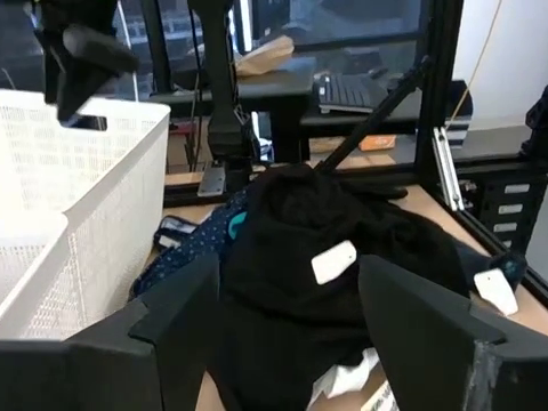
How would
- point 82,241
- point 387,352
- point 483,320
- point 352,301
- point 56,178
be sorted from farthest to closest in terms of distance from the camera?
point 56,178 > point 352,301 > point 82,241 > point 387,352 > point 483,320

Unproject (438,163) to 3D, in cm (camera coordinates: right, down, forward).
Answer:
(33.0, -8.4, 77.0)

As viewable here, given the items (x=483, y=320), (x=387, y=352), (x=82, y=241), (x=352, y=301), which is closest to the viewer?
(x=483, y=320)

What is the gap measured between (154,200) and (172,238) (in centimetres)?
7.5

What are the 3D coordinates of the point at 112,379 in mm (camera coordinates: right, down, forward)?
(-20, 22, 44)

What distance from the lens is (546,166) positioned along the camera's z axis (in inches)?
32.19

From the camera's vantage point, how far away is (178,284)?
0.266 feet

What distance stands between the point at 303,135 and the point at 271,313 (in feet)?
3.02

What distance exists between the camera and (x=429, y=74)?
72.2 cm

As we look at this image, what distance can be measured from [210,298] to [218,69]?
1.951 feet

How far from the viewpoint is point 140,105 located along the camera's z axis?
2.007 feet

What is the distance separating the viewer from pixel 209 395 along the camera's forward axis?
1.188ft

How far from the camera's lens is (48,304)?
22.6 centimetres

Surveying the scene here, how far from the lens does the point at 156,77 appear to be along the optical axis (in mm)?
1179

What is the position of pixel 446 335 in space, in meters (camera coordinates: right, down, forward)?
(0.029, 0.022, 0.065)

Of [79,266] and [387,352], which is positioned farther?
[79,266]

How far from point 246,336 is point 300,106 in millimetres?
985

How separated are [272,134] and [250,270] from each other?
895mm

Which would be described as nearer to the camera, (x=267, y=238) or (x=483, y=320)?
(x=483, y=320)

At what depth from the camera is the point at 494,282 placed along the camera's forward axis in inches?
19.20

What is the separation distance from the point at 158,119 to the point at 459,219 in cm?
56.5

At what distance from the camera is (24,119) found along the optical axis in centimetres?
61.8

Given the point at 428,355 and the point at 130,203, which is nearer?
the point at 428,355
